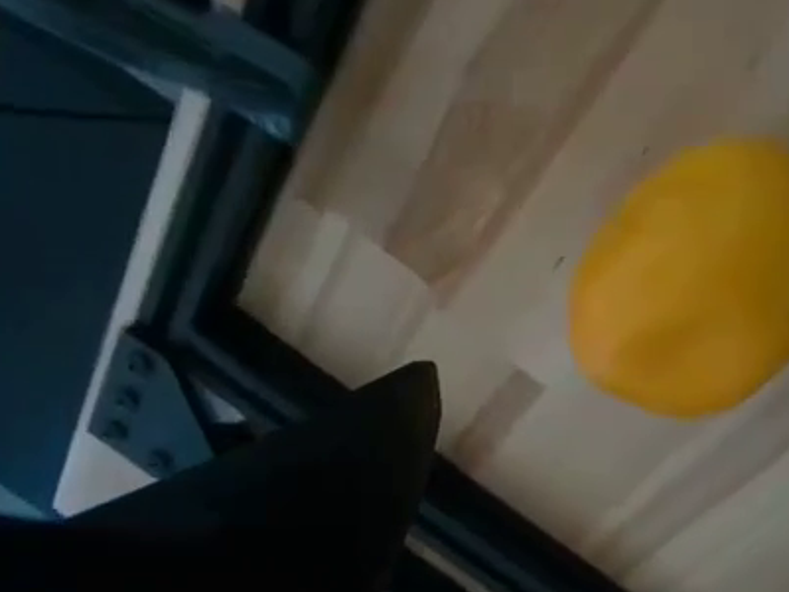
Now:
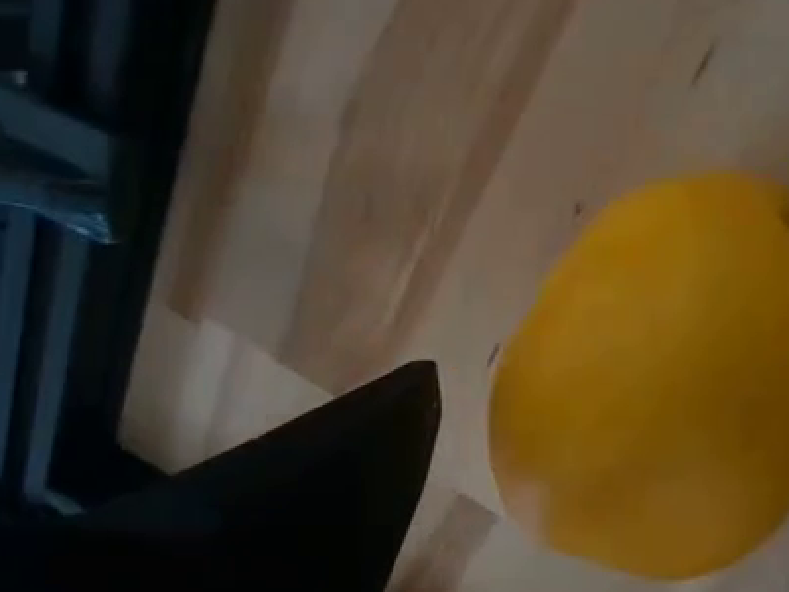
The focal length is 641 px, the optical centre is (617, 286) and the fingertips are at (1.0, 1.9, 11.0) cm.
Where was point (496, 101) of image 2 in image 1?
[591, 67]
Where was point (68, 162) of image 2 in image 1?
[271, 76]
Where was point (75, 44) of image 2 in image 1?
out of view
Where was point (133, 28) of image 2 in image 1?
out of view
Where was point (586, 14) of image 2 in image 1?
[674, 10]
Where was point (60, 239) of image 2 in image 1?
[244, 134]
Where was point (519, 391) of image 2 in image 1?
[594, 280]
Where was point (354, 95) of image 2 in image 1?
[479, 51]
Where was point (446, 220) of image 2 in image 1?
[539, 151]
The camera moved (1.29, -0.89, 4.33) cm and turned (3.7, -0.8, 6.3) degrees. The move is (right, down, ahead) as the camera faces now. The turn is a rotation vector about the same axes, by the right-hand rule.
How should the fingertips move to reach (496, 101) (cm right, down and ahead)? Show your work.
Same point in image 1: (591, 67)
Lens distortion: small
Without the rotation = (591, 67) rotated by (-3.7, 0.8, -6.3) degrees = (579, 116)
Disparity in x = 579 - 496 = 83 px
Pixels from centre = 579 - 617 = -38 px
Depth = (focal length × move right - pixels from centre × move ahead) / disparity = (641 × 1.29 - (-38) × 4.33) / 83 = (826.89 - (-164.54)) / 83 = 991.43 / 83 = 11.9 cm
Right of the camera = (x - centre x) × depth / focal length = (496 - 617) × 11.9 / 641 = -2.2 cm
Down from the camera = (y - centre y) × depth / focal length = (101 - 286) × 11.9 / 641 = -3.4 cm
Offset = (right, down, depth) - fingertips = (-2.2, -3.4, 11.9) - (1.0, 1.9, 11.0) = (-3.2, -5.3, 0.9) cm
Between the fingers? no
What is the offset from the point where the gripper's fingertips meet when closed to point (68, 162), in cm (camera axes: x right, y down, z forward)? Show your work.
Same point in image 1: (271, 76)
Lens distortion: small
Without the rotation = (271, 76) rotated by (-3.7, 0.8, -6.3) degrees = (270, 160)
Disparity in x = 270 - 68 = 202 px
Pixels from centre = 270 - 617 = -347 px
Depth = (focal length × move right - pixels from centre × move ahead) / disparity = (641 × 1.29 - (-347) × 4.33) / 202 = (826.89 - (-1502.51)) / 202 = 2329.4 / 202 = 11.5 cm
Right of the camera ≈ -10.0 cm
Down from the camera ≈ -2.2 cm
Offset = (right, down, depth) - fingertips = (-10.0, -2.2, 11.5) - (1.0, 1.9, 11.0) = (-11.0, -4.1, 0.5) cm
Between the fingers? no
